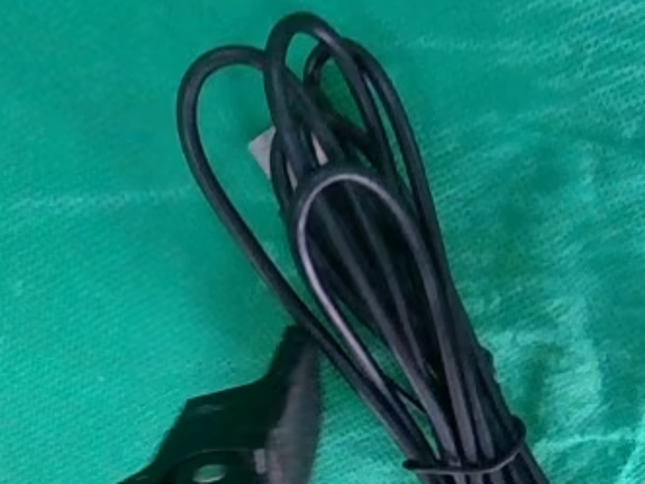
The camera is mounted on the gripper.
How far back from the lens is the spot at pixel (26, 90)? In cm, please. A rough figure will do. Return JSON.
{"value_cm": 16}
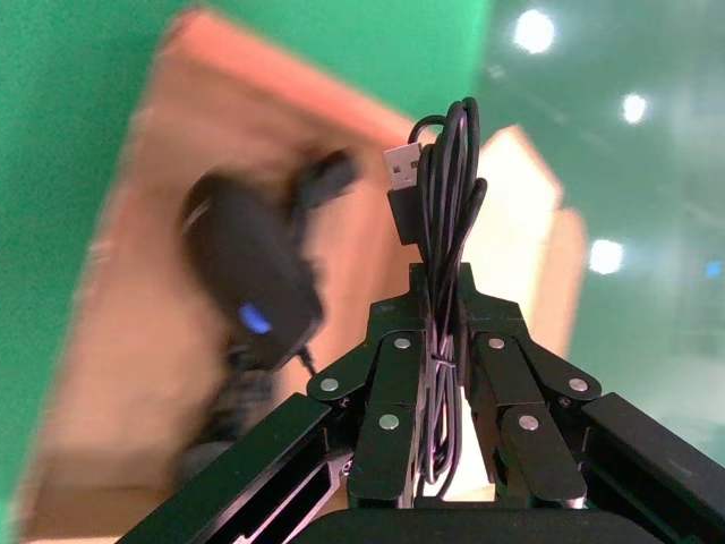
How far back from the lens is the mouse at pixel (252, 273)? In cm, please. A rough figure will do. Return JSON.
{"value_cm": 25}
